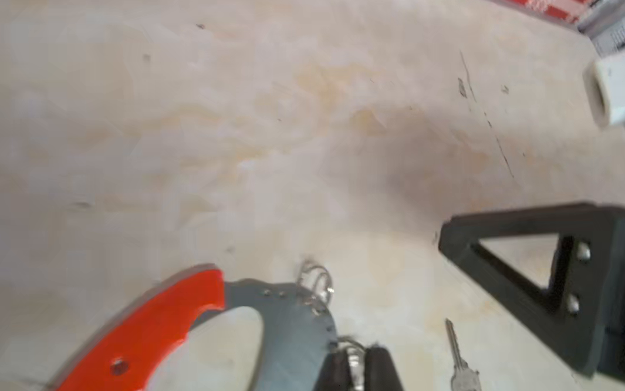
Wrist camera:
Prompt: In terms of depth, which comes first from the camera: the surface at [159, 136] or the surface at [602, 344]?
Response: The surface at [602, 344]

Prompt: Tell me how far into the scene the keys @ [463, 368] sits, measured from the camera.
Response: Roughly 28.4 cm

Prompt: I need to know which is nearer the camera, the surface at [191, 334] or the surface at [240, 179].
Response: The surface at [191, 334]

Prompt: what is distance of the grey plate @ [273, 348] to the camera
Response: Roughly 23.7 cm

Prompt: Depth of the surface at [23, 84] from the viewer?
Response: Roughly 22.8 cm

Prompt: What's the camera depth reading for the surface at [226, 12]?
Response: Roughly 30.0 cm

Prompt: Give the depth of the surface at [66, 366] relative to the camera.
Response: Roughly 20.0 cm

